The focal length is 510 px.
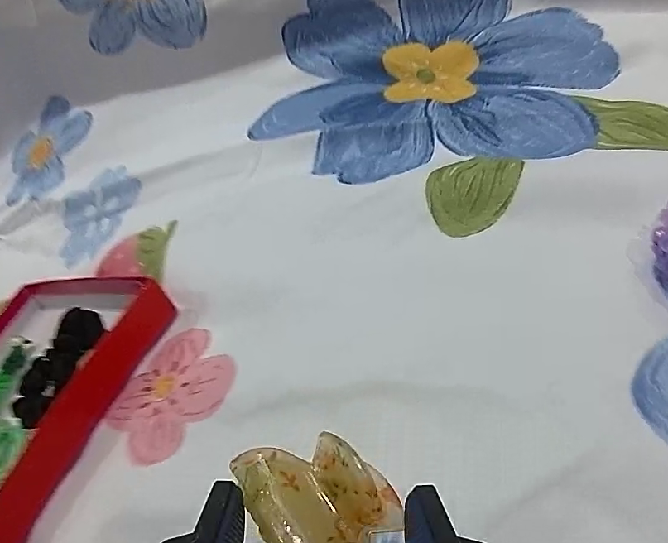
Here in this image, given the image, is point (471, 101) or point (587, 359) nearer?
point (587, 359)

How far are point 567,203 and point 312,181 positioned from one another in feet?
0.52

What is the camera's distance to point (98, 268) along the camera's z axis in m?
0.38

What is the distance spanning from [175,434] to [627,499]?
0.19 metres

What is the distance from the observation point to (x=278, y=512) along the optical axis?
105 millimetres

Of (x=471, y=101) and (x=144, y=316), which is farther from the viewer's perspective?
(x=471, y=101)

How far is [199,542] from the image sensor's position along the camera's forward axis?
3.32 inches

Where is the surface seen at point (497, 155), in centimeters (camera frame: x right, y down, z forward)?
(9.7, -7.2, 29.0)

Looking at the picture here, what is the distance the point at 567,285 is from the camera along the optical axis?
207mm

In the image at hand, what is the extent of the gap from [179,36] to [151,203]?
17.6cm

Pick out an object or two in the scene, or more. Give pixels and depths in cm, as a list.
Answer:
- floral cloth (392,309): 22.9 cm

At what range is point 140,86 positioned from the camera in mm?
475

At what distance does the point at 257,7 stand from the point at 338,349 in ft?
1.14

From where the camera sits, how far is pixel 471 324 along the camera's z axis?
209mm

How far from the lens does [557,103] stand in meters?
0.31

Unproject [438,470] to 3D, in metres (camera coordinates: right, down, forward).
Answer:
(0.037, 0.068, 0.165)

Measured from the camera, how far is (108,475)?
0.22 meters

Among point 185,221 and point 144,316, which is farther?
point 185,221
